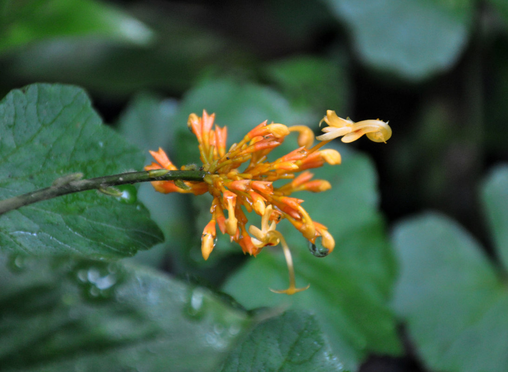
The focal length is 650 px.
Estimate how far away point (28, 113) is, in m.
0.185
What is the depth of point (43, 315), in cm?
14.8
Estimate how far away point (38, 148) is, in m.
0.184
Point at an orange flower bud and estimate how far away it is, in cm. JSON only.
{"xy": [208, 239], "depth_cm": 18.1}
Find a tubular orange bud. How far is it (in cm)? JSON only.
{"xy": [230, 212], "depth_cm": 17.5}
